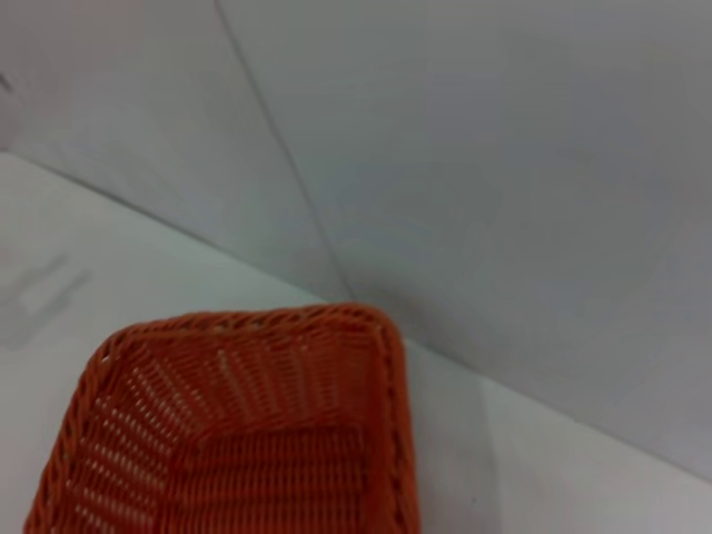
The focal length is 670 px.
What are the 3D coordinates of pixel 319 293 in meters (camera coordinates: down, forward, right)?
(0.021, 0.577, -0.038)

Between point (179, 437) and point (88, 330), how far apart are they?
152mm

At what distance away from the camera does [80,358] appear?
598mm

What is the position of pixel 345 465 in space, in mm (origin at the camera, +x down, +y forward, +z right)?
(145, 498, -13)

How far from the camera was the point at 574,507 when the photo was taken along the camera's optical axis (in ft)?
1.46

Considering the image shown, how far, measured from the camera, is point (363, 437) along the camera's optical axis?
1.676 feet

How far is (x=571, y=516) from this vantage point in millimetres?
440

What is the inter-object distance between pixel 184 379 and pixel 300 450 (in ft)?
0.34

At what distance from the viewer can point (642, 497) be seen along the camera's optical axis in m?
0.44

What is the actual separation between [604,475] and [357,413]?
0.18 metres

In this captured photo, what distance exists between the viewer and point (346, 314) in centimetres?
45.9

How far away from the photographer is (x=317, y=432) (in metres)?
0.52

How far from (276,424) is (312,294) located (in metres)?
0.12

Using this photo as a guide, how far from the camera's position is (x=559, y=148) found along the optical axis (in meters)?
0.29

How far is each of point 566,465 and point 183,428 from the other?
0.29m

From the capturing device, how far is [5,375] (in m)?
0.60

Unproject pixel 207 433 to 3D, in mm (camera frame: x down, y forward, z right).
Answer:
(132, 541, -125)

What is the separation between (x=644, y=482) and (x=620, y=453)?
2.4 cm
